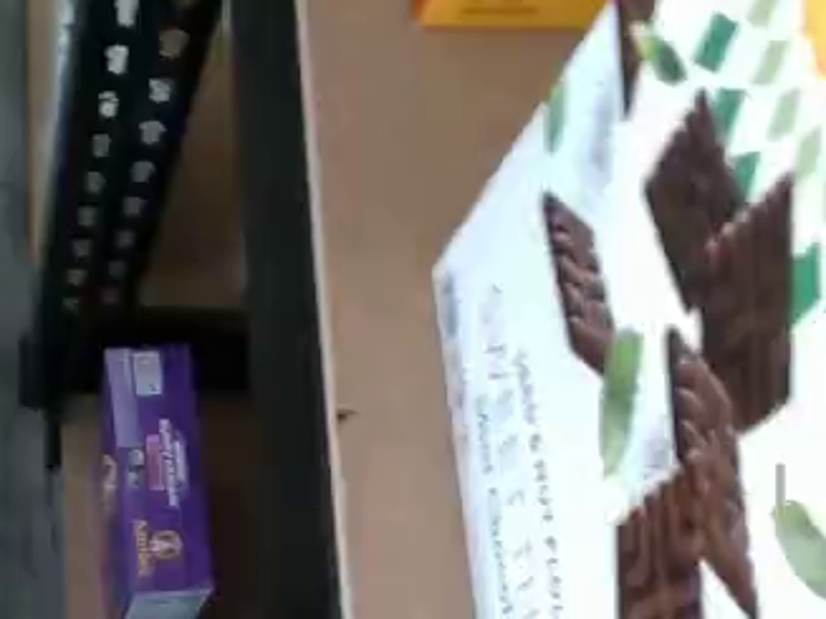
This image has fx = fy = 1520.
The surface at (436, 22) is 0.0 cm above the shelf.
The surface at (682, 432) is 10.3 cm above the shelf.
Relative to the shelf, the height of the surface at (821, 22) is 15.1 cm.
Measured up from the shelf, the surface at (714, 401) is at 11.3 cm.
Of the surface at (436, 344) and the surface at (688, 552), the surface at (688, 552) is higher.
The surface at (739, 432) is 11.8 cm above the shelf.
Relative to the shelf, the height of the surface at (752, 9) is 13.7 cm.
